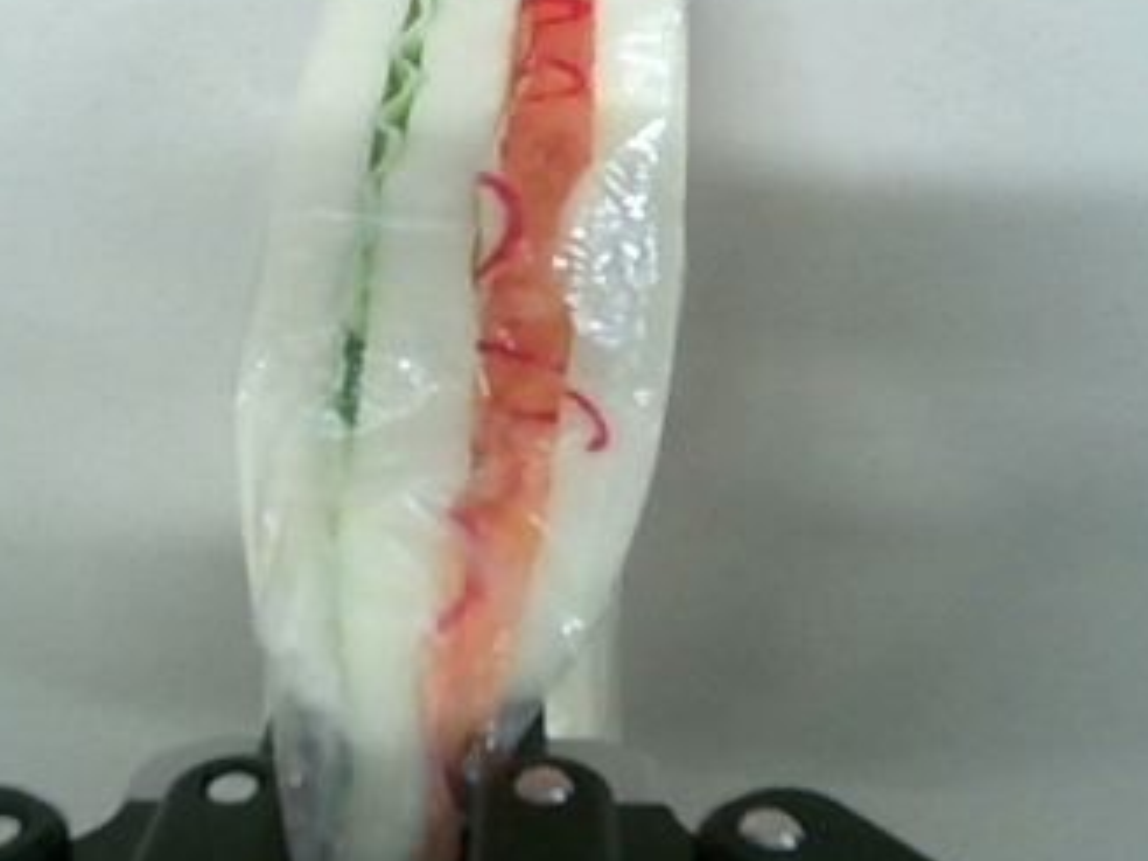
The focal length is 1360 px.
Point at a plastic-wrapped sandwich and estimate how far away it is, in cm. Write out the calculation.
Pixel: (463, 330)
Edges: (247, 363), (659, 426)
Span in pixels = sqrt((659 - 247)^2 + (426 - 363)^2) = 417 px
Actual span ≈ 4.3 cm
Distance from the camera = focal length * actual span / span in pixels = 1360 * 4.3 / 417 = 14.0 cm
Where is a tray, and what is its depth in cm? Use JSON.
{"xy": [1146, 509], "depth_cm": 25.4}
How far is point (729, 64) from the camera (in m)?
0.237
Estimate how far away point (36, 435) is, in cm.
25.7
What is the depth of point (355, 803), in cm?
11.9
